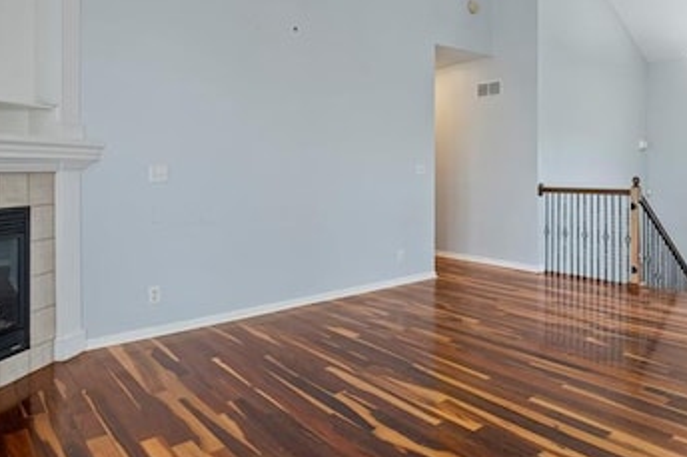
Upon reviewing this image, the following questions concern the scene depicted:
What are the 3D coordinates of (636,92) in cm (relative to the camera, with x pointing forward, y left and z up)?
(759, -450, 208)

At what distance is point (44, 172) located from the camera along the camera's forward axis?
3815 mm

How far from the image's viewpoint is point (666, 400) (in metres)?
2.73

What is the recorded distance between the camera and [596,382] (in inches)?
119

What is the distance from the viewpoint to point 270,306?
489 cm

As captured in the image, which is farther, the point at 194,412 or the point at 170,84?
the point at 170,84

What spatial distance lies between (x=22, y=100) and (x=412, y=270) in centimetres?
366

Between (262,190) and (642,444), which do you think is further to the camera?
(262,190)

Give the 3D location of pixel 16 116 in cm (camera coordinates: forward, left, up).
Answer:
(385, 203, 74)

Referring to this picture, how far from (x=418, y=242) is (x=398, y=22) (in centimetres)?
234

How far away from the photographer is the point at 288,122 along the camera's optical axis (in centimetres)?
484

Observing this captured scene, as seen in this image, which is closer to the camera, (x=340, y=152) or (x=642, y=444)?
(x=642, y=444)

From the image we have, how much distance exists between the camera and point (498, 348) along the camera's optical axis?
145 inches

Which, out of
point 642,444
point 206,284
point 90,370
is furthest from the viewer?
point 206,284

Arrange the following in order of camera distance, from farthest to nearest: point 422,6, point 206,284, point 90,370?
point 422,6 > point 206,284 > point 90,370

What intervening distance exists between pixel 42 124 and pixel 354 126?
250cm

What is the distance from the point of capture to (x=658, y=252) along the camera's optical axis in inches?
247

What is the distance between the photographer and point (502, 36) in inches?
247

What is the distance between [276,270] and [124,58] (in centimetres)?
202

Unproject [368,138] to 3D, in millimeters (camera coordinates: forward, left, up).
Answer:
(5388, -278, 906)

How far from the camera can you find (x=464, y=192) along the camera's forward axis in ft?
23.0

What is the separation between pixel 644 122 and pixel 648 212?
312cm

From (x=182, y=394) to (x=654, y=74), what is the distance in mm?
7932
